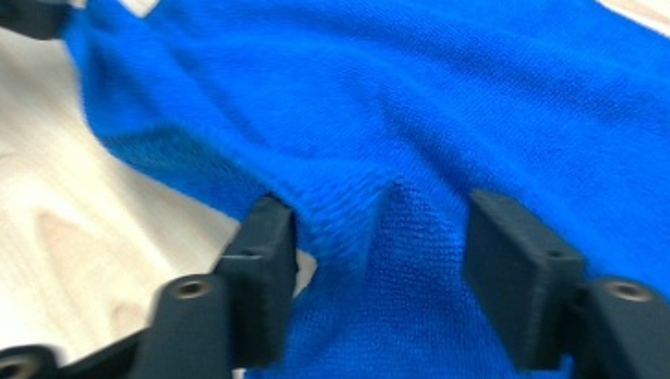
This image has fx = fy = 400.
[request] depth check: the cloth at (400, 221) vs the spot at (600, 13), which is farther
[reply] the spot at (600, 13)
[request] Can you estimate how far the spot at (538, 221) is from the spot at (229, 289) (cm)?
[reply] 6.3 cm
[request] Checking: how far is the spot at (457, 181) from my camera right now (cm)?
[reply] 15.4 cm
